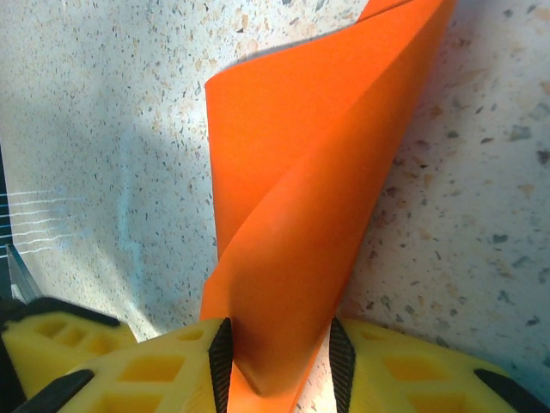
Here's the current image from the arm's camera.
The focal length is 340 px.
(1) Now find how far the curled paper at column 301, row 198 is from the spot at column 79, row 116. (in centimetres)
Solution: My estimate is 21.2 centimetres.
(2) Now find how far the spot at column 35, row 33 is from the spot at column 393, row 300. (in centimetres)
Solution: My estimate is 33.9 centimetres.
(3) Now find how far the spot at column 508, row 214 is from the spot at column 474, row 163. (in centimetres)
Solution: My estimate is 1.1 centimetres.
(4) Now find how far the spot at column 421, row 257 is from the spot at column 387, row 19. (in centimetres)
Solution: My estimate is 5.2 centimetres.
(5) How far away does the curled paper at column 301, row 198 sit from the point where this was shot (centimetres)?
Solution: Looks like 7.7 centimetres.
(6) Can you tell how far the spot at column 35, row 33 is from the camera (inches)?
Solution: It's roughly 10.7 inches from the lens.
